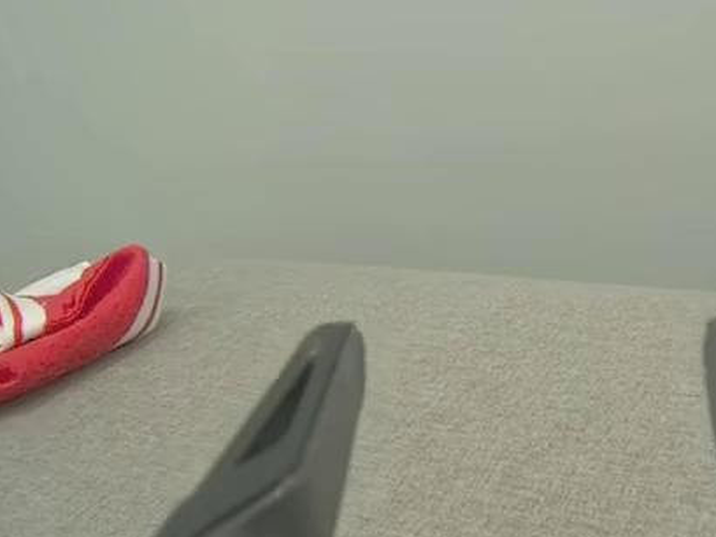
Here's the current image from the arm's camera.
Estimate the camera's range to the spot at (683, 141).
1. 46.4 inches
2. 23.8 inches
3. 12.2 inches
2.
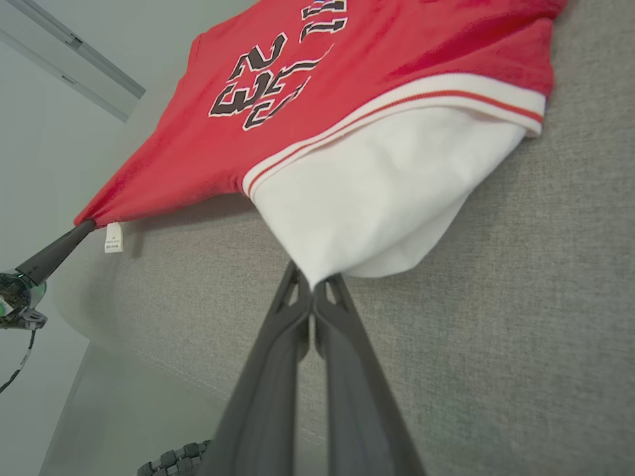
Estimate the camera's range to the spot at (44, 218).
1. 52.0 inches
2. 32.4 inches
2.
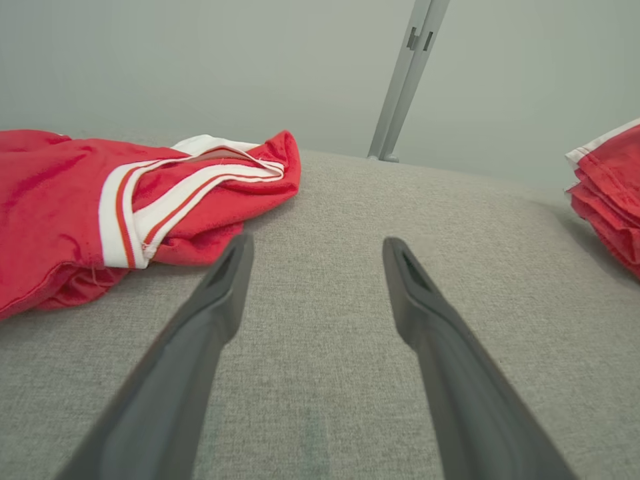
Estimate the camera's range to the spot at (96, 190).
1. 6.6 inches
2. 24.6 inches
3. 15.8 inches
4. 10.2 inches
1.
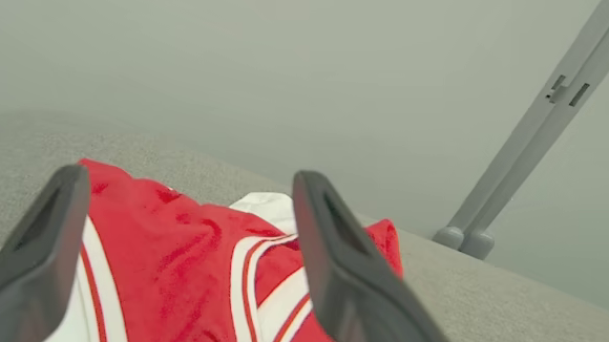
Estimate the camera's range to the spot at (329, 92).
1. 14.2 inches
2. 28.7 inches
2.
